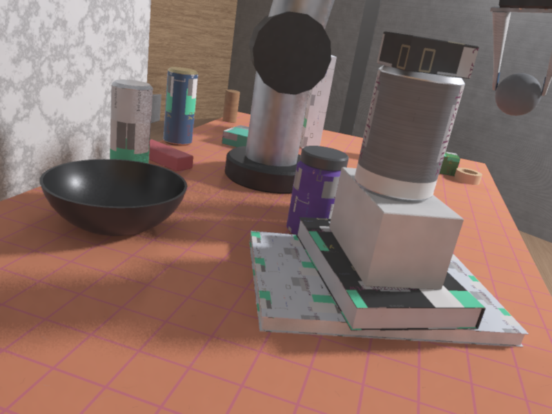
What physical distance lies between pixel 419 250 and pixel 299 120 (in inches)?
14.16

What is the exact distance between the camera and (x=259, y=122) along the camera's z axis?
0.713 metres

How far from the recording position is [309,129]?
3.211 feet

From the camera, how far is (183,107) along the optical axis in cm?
84.7

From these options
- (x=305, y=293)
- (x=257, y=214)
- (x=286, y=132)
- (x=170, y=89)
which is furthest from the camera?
(x=170, y=89)

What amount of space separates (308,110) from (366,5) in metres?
1.576

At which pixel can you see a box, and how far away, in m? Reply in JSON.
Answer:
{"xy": [427, 55], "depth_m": 0.385}

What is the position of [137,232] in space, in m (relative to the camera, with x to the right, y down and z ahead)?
(-0.148, 0.028, 0.513)

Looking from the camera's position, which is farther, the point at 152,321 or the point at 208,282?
the point at 208,282

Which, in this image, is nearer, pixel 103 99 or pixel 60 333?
pixel 60 333

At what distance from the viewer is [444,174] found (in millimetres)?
971

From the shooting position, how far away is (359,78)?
2408 mm

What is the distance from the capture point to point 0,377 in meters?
0.312

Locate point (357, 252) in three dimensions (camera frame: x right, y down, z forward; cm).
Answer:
(7.5, 4.2, 44.3)

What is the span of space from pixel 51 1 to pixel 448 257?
2.895 ft

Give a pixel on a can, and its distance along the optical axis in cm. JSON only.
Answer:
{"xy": [407, 133], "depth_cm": 39.9}

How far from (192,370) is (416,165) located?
0.245 m

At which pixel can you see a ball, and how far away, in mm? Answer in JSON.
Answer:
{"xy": [518, 94], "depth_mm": 734}

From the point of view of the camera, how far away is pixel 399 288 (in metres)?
0.424

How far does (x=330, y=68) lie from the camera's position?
3.081 ft
